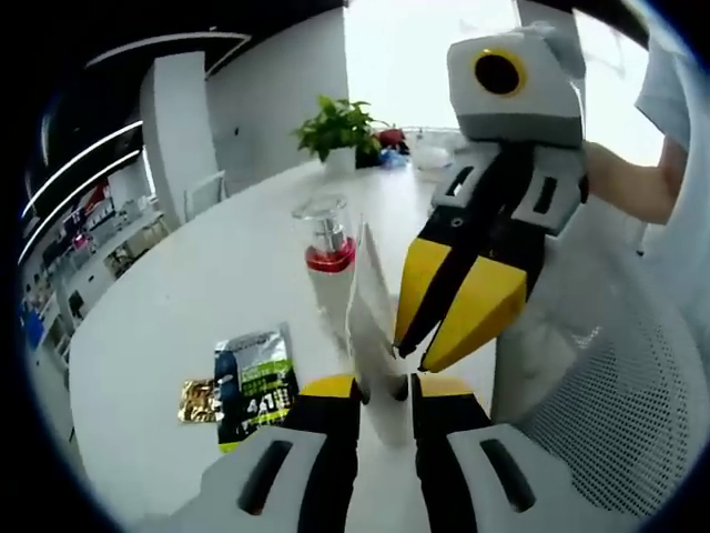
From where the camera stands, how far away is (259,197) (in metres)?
0.872

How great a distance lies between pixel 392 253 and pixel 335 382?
333 millimetres

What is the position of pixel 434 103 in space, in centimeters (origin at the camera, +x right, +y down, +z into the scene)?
(49.2, -151.8, 166.8)

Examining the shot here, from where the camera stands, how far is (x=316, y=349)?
0.859 feet

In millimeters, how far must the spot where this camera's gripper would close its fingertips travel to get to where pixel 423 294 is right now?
54

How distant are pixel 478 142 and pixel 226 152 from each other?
136.67 inches

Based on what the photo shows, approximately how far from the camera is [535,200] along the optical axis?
0.086 meters

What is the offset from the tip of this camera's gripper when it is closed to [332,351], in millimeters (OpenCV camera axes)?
(-52, 40, 134)

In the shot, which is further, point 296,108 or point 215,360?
point 296,108

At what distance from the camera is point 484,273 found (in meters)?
0.085

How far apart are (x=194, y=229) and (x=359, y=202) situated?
656mm

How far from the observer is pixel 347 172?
0.963 m

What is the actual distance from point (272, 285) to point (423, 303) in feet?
1.102

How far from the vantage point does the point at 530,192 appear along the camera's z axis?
8.9cm

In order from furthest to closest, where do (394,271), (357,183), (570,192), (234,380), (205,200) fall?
(205,200), (357,183), (394,271), (234,380), (570,192)

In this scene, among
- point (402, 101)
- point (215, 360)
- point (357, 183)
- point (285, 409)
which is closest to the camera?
point (285, 409)

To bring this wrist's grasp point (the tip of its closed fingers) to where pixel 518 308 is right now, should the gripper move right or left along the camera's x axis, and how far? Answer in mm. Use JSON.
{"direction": "right", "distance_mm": 57}

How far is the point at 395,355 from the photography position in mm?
95

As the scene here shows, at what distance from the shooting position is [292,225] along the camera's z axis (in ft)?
1.841

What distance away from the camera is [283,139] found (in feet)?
7.257

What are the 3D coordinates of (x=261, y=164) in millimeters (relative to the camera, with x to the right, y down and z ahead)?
(-1473, -1350, 2439)

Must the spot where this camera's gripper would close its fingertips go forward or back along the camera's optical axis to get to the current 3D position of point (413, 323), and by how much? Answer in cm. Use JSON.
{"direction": "back", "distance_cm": 3.0}

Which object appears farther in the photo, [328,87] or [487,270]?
[328,87]

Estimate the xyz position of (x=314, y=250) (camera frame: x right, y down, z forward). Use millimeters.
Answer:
(-50, -17, 175)

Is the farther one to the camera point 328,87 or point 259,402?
point 328,87

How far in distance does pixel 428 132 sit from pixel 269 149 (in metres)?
1.948

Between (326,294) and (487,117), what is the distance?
0.176 metres
